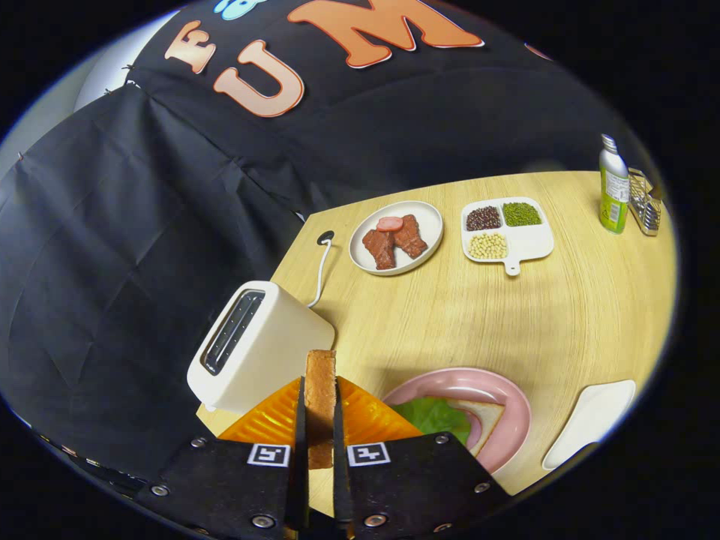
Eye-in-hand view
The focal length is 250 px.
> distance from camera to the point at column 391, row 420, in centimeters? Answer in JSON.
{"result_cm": 9.0}
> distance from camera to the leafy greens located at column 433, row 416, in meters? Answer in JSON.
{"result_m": 0.221}
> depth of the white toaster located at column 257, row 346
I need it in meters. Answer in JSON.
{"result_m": 0.274}
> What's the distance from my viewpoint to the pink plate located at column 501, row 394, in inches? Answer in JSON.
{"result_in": 8.0}
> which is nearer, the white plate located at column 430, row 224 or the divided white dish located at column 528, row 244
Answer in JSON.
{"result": "divided white dish"}
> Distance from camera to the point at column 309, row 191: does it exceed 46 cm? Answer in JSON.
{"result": true}
